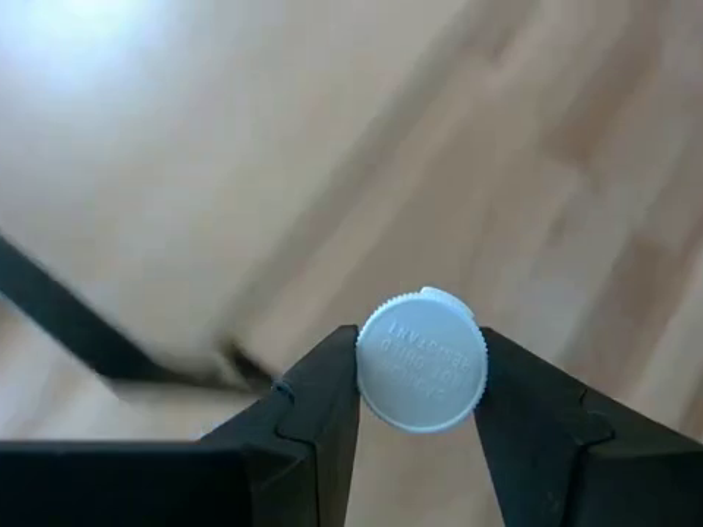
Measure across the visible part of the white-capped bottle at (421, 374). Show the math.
True size ~ 2.8 cm
Edge pixels: (421, 289), (421, 432)
Apparent size = 432 - 289 = 143 px
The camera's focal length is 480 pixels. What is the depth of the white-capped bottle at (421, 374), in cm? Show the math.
Distance from the camera = focal length * true size / apparent size = 480 * 2.8 / 143 = 9.4 cm
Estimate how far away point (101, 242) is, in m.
0.315
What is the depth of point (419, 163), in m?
0.326
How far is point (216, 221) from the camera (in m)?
0.317
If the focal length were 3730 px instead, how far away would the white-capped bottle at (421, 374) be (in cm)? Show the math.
Distance from the camera = focal length * true size / apparent size = 3730 * 2.8 / 143 = 73.0 cm
